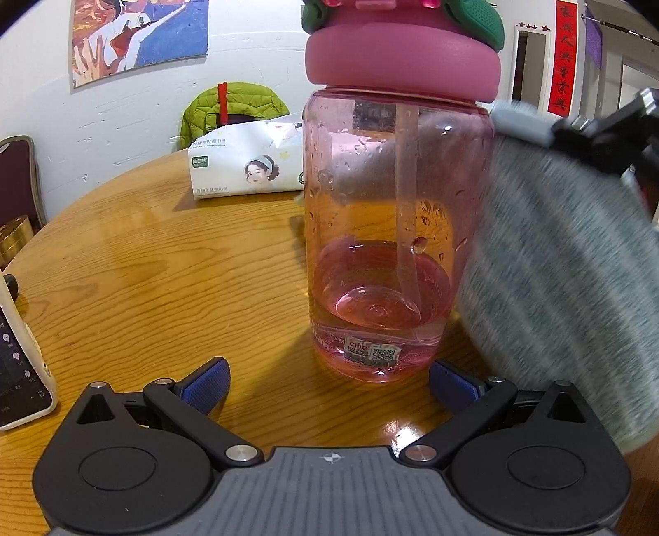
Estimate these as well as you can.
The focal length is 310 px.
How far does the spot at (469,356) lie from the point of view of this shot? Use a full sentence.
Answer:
The spot at (469,356) sits 165 mm from the camera.
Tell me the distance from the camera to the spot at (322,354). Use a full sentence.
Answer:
In this image, the depth of the spot at (322,354) is roughly 152 mm.
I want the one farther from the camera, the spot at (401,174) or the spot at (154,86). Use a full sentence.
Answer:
Measured from the camera, the farther of the spot at (401,174) and the spot at (154,86) is the spot at (154,86).
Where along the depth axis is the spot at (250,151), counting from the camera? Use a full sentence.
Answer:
The spot at (250,151) appears at a camera distance of 308 mm.
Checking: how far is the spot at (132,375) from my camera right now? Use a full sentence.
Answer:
The spot at (132,375) lies at roughly 143 mm from the camera.
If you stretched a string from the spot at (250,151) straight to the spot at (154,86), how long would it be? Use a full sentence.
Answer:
The 3D distance between the spot at (250,151) and the spot at (154,86) comes to 1314 mm.
